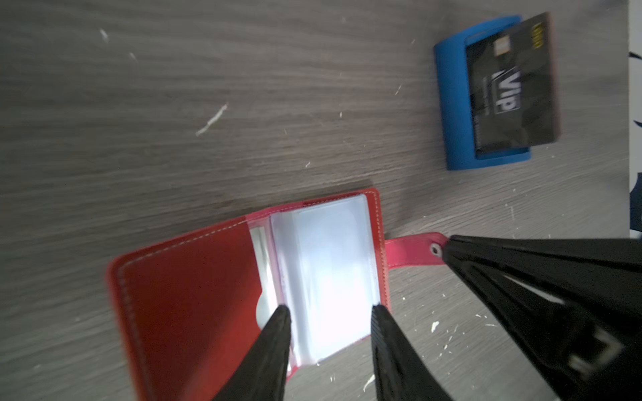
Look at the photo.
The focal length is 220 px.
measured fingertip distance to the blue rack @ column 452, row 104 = 8 inches
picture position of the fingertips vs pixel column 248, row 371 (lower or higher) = higher
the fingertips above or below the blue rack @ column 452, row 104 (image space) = below
